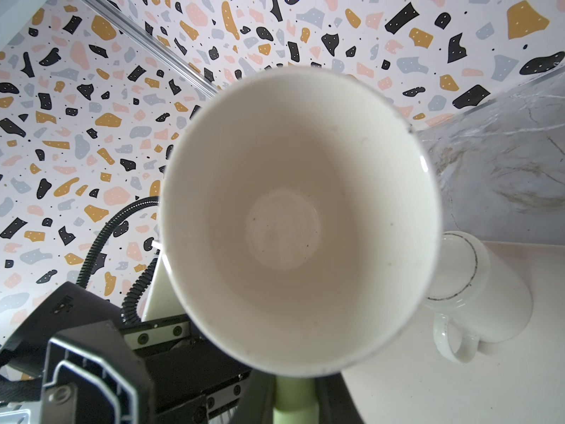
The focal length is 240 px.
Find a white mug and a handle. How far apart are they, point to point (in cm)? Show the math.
White mug: at (477, 295), depth ~ 20.8 cm
Handle: at (463, 355), depth ~ 23.9 cm
Offset across the image ~ 6.8 cm
Depth offset = 23.9 - 20.8 = 3.1 cm
Straight-line distance = sqrt(offset across the image**2 + depth offset**2) = sqrt(6.8**2 + 3.1**2) = 7.5 cm
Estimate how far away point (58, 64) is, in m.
0.655
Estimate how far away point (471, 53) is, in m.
0.394
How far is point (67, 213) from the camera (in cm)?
63.9
